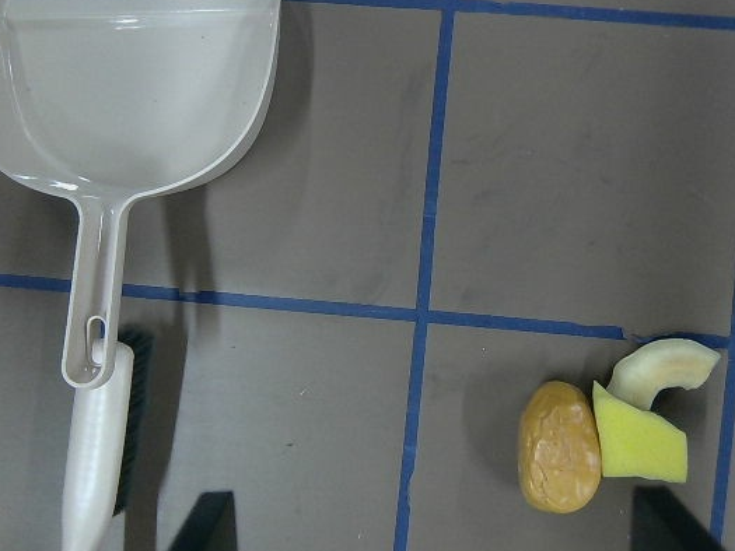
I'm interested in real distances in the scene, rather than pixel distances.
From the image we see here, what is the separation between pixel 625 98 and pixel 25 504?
0.561m

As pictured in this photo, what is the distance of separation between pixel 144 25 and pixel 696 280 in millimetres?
461

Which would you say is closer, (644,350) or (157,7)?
(644,350)

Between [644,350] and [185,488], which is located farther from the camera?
[185,488]

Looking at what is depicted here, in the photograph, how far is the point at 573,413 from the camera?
44.5 cm

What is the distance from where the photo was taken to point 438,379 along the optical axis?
0.496 meters

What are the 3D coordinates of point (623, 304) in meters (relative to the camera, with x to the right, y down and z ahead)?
(0.193, 0.022, 0.486)

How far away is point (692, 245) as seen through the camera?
0.481 meters

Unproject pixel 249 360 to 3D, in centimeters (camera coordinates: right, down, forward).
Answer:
(-9.1, 6.6, 50.6)

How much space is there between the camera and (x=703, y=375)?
455 millimetres

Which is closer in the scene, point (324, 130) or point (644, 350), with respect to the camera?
point (644, 350)

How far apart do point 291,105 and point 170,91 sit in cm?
9.4

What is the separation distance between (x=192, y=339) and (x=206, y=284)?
44 mm

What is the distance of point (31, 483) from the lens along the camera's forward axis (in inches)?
20.44

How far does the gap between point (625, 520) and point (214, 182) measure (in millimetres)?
408

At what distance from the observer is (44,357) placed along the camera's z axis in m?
0.516

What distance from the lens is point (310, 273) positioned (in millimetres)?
501

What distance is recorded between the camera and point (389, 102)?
0.494m

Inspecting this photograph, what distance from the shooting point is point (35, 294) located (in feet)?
1.692

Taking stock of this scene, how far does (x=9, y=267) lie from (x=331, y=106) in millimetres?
283

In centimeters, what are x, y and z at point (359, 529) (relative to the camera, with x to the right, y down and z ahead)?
(-0.6, 19.6, 50.3)
